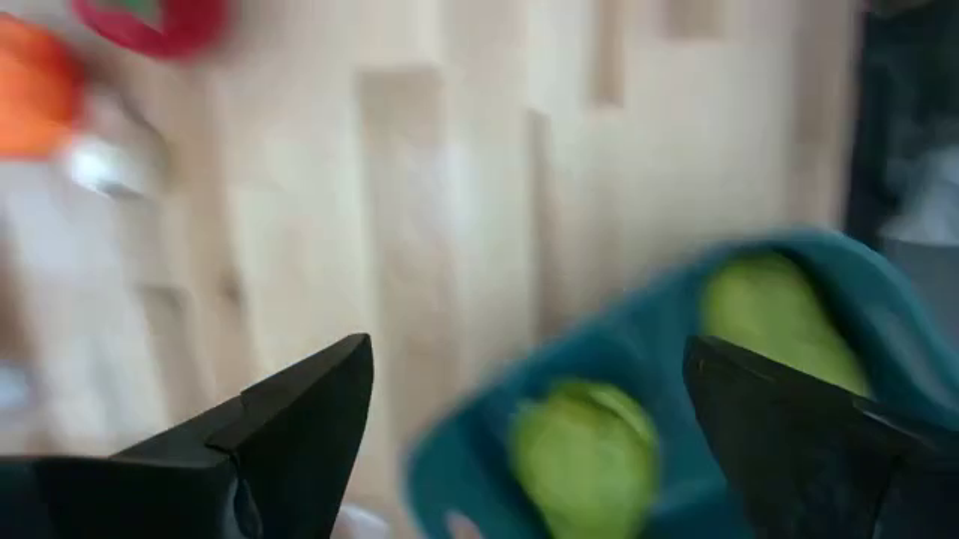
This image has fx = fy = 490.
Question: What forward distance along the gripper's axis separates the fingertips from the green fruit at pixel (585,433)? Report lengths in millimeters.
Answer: 90 mm

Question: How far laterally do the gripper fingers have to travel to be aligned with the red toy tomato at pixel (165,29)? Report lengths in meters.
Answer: 0.152 m left

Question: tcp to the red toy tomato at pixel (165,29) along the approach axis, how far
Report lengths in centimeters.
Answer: 14.1 cm

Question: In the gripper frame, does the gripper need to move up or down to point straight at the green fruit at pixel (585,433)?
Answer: Down

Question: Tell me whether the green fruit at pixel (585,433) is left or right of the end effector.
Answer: Right

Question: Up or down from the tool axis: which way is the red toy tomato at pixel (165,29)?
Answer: Up

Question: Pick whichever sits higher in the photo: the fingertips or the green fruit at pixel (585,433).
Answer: The fingertips

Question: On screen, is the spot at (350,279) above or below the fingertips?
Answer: Above

